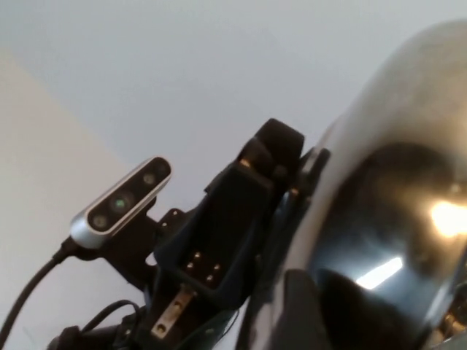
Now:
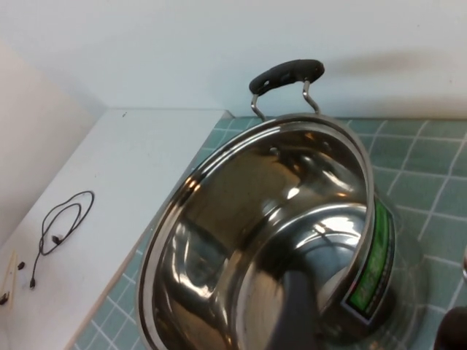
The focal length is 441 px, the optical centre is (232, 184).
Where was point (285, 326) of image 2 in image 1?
on the gripper
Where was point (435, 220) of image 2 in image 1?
out of view
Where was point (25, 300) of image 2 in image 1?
out of view
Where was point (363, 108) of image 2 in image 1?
out of view
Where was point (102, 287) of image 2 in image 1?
out of view
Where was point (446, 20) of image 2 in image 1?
out of view
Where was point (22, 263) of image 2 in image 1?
out of view
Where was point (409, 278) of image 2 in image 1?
out of view
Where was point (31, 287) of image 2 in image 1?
out of view
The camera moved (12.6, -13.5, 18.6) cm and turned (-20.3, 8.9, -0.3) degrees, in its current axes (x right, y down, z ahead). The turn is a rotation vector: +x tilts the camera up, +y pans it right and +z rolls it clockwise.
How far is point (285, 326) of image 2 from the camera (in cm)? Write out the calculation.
In image 1: it moves with the camera, so can't triangulate
Depth ~ 8.7 cm
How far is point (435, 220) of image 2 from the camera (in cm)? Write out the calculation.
In image 1: out of view, so can't triangulate
Depth ~ 39.5 cm
